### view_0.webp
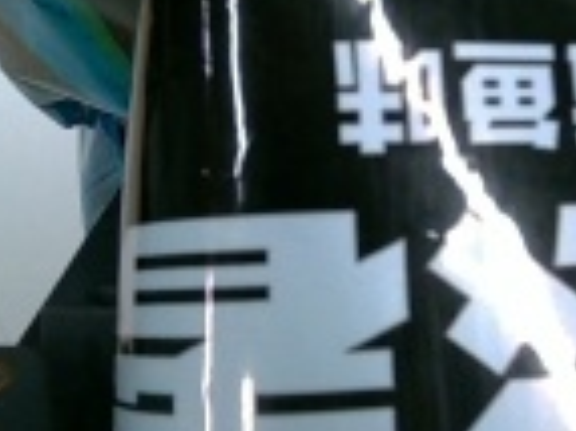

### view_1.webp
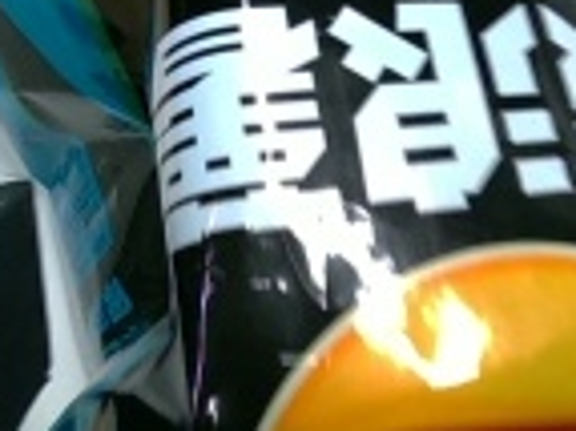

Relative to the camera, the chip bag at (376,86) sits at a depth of 0.087 m.
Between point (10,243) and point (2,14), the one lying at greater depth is point (2,14).
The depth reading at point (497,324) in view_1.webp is 0.081 m.
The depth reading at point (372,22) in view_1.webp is 0.089 m.
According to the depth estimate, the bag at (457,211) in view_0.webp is 0.061 m from the camera.
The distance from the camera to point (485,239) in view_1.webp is 0.082 m.
